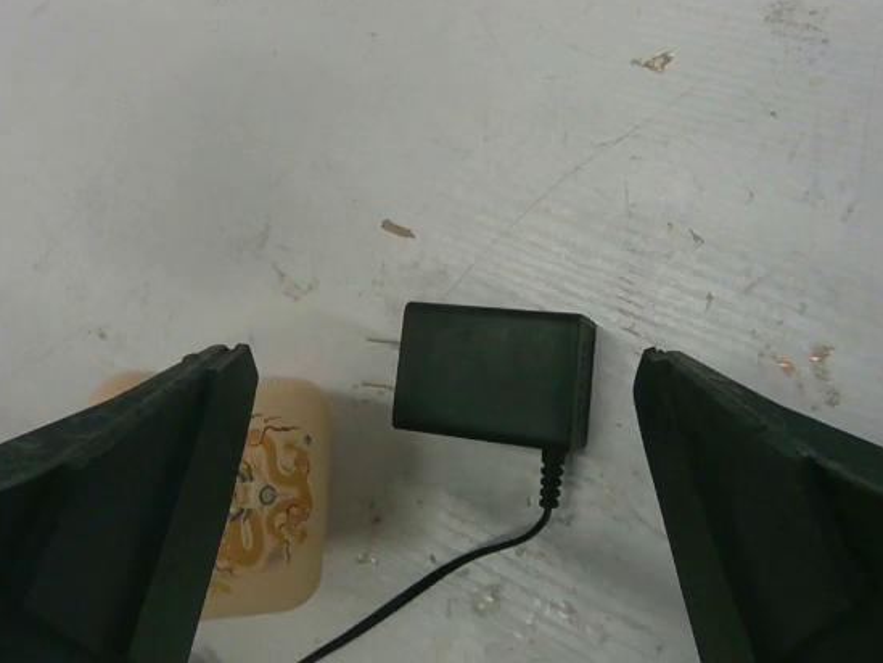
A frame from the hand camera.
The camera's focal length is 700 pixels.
Q1. After a horizontal flip of the picture, would the black plug seen at (496, 375) sit further to the right or left than the beige cube socket seen at (264, 494)?
A1. Left

Q2. If the image were mirrored left-to-right, which side would the black plug seen at (496, 375) be on relative to the beige cube socket seen at (264, 494), left or right?
A2. Left

Q3. With y growing downward, would a filter keeping objects whose y is greater than the y of the black plug seen at (496, 375) keep the beige cube socket seen at (264, 494)?
A3. Yes

